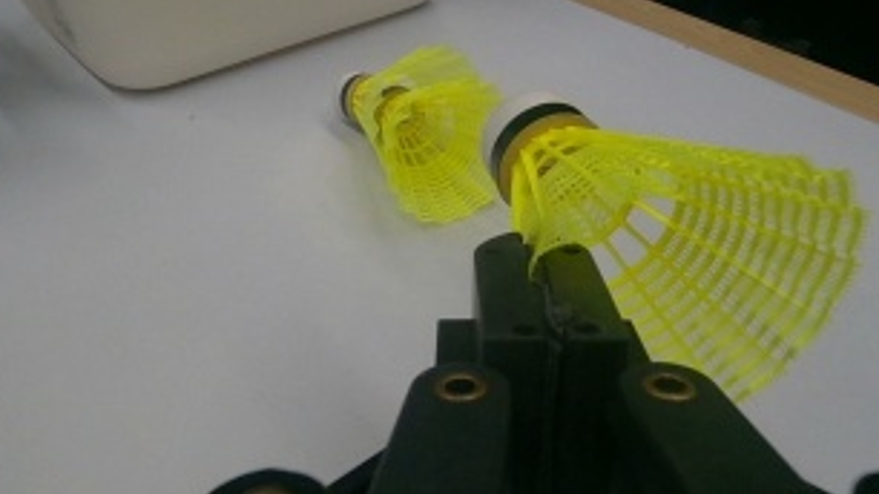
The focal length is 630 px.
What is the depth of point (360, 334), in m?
0.231
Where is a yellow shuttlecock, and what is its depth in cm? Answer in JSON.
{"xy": [420, 104], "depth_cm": 27.3}
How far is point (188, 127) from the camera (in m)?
0.327
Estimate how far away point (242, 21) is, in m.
0.355
